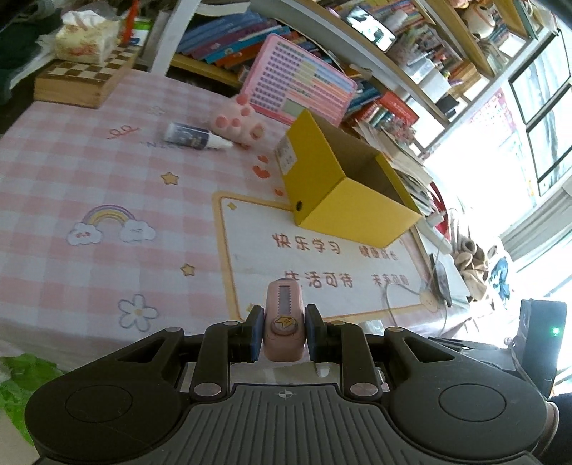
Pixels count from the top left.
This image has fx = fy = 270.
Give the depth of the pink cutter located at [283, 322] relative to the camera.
4.8 inches

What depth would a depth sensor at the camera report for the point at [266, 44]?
20.6 inches

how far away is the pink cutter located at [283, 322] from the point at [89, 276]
8.2 inches

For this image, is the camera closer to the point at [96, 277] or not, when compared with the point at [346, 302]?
Yes

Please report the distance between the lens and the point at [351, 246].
19.4 inches

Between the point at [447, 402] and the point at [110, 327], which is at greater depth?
The point at [110, 327]

